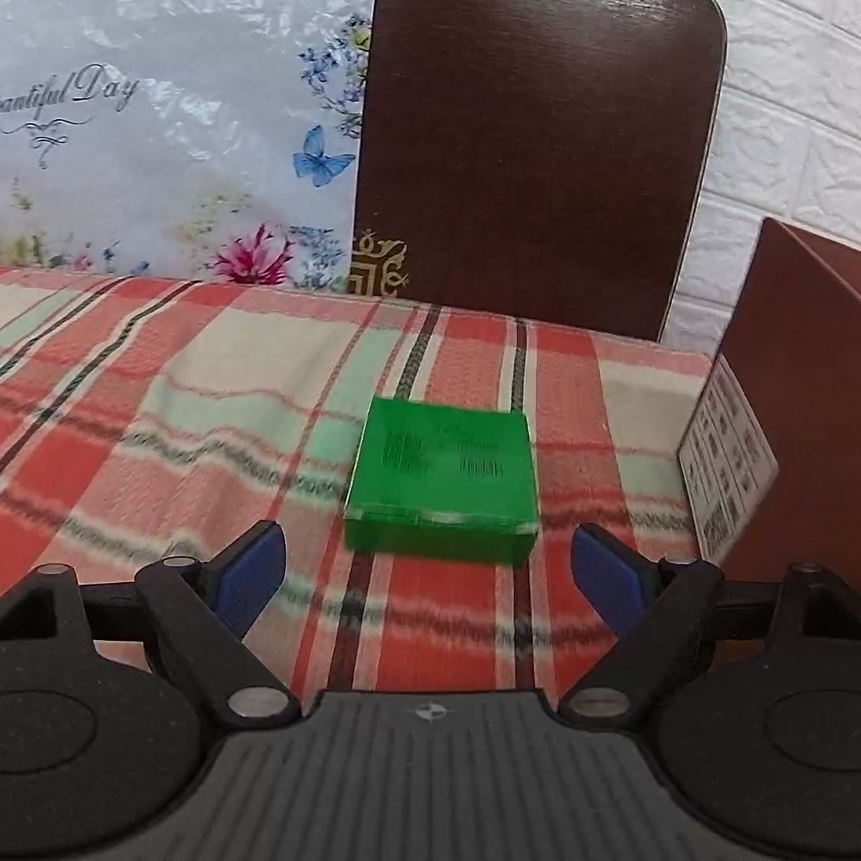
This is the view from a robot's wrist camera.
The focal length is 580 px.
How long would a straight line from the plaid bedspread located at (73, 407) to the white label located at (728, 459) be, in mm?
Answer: 253
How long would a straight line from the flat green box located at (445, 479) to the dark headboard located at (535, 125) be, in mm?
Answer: 226
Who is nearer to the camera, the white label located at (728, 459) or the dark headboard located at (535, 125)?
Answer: white label
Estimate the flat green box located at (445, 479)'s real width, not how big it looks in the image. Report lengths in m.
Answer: 0.059
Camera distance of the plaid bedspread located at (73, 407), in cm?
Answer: 21.2
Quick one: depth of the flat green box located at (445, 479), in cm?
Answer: 18.3
